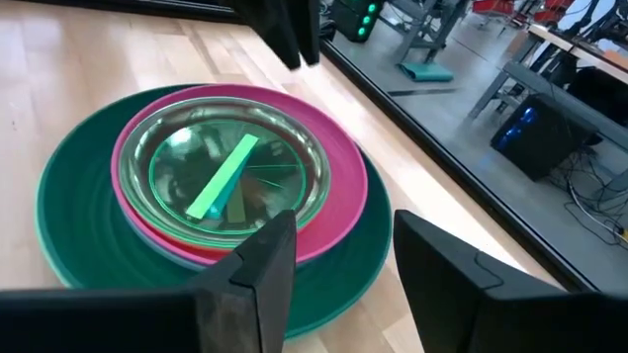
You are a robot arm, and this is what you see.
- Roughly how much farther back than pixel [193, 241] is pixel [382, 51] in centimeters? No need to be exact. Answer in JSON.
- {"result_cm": 337}
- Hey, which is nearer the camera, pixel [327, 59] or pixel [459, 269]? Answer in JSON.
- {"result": "pixel [459, 269]"}
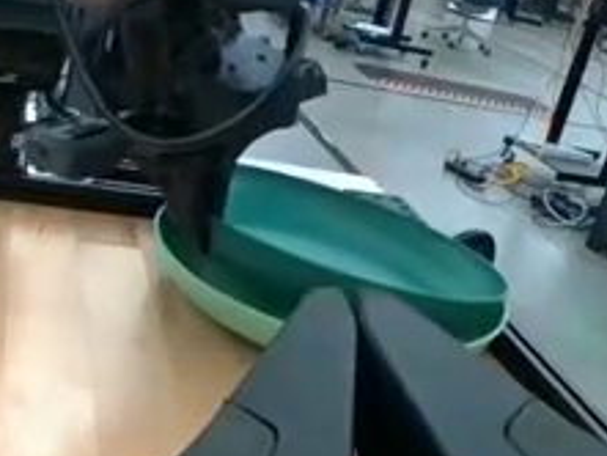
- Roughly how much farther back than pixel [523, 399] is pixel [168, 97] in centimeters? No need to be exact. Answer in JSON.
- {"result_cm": 39}
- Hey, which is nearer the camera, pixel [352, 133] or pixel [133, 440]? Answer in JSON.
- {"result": "pixel [133, 440]"}
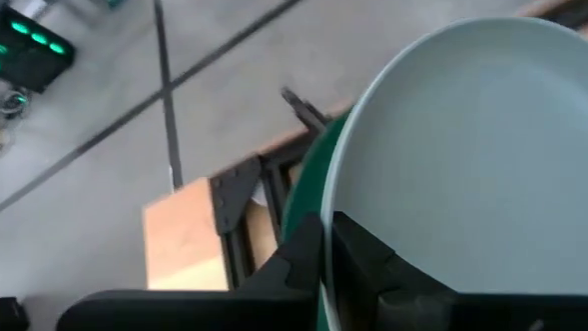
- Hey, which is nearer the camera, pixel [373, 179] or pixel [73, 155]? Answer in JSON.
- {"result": "pixel [373, 179]"}
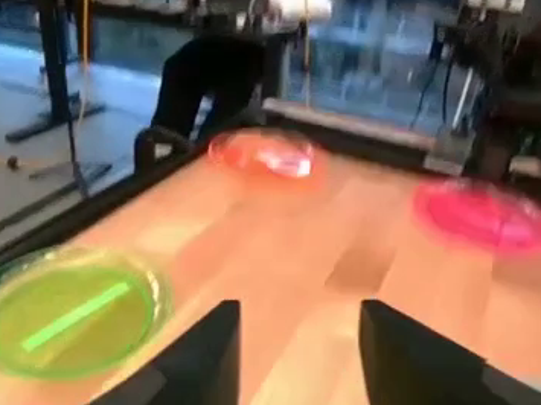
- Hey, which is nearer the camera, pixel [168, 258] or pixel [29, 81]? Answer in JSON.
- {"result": "pixel [168, 258]"}
